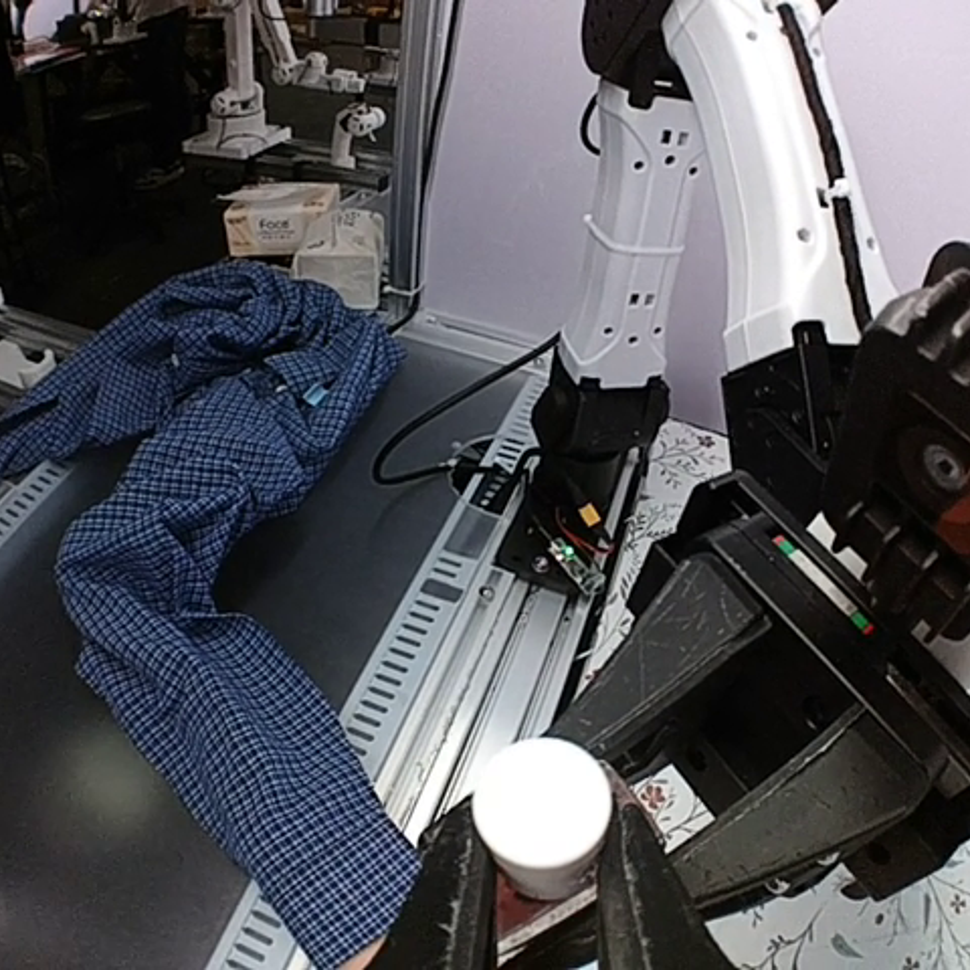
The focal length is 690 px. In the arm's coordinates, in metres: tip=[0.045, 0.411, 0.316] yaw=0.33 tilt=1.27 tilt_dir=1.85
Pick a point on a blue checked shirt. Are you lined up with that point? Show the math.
Blue checked shirt: at (207, 696)
Where the gripper would land, going straight down: (545, 833)
Gap right in the image ≈ -0.154 m
Gap up in the image ≈ 0.140 m
Image right, in the arm's axes = (cos(yaw), sin(yaw)) = (cos(0.33), sin(0.33)) = (0.946, 0.324)
Image up, in the arm's axes = (-sin(yaw), cos(yaw)) = (-0.324, 0.946)
Move = gap right × image right + gap up × image up = -0.154 × (0.946, 0.324) + 0.140 × (-0.324, 0.946) = (-0.191, 0.083) m
Goal = tip + move = (0.045, 0.411) + (-0.191, 0.083) = (-0.146, 0.494) m
Length of the move = √((-0.191)² + 0.083²) = 0.208 m
Lined up (within 0.02 m)? 0.208 ≥ 0.02, so no
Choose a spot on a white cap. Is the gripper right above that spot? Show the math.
White cap: at (540, 803)
Where the gripper would land, going straight down: (545, 833)
Gap right in the image ≈ -0.005 m
Gap up in the image ≈ -0.006 m, after correcting for the viewing angle (in raw pixels, the point is above the landing spot)
Image right, in the arm's axes = (cos(yaw), sin(yaw)) = (cos(0.33), sin(0.33)) = (0.946, 0.324)
Image up, in the arm's axes = (-sin(yaw), cos(yaw)) = (-0.324, 0.946)
Move = gap right × image right + gap up × image up = -0.005 × (0.946, 0.324) + (-0.006) × (-0.324, 0.946) = (-0.003, -0.007) m
Goal = tip + move = (0.045, 0.411) + (-0.003, -0.007) = (0.042, 0.404) m
Length of the move = √((-0.003)² + (-0.007)²) = 0.008 m
Lined up (within 0.02 m)? 0.008 < 0.02, so yes
